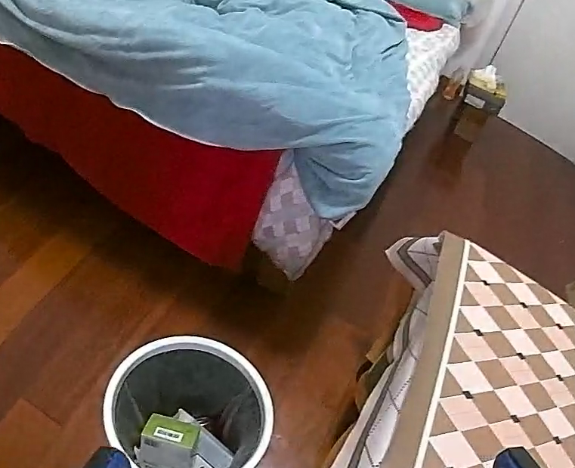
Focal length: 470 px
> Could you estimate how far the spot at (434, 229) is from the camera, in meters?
1.631m
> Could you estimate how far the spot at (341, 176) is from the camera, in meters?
0.850m
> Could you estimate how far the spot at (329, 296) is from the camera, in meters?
1.260m
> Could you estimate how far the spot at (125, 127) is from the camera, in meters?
1.002m
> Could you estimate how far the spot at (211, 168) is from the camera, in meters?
0.962m
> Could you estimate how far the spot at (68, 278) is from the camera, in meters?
1.100m
